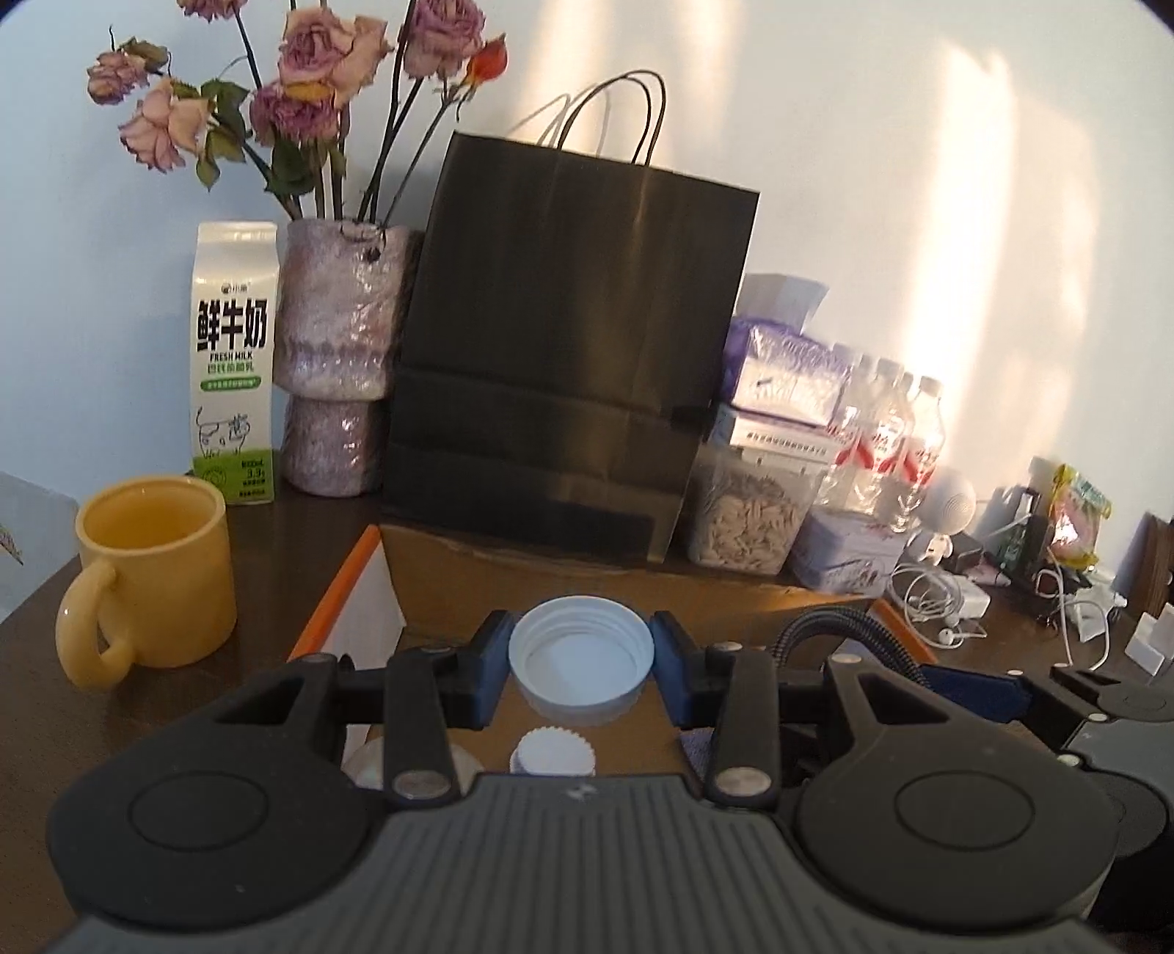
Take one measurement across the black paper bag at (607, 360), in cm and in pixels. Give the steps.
Physical size: about 25.8 cm
Edges: (404, 319), (719, 383)
Size in pixels = sqrt((719 - 404)^2 + (383 - 319)^2) = 321 px
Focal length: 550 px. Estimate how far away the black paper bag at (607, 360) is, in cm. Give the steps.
Depth = focal length * physical size / size in pixels = 550 * 25.8 / 321 = 44.2 cm
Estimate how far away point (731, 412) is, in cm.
41.8
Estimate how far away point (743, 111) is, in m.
0.440
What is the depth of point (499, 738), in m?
0.257
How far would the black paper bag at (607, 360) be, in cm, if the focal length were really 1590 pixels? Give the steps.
Depth = focal length * physical size / size in pixels = 1590 * 25.8 / 321 = 127.8 cm
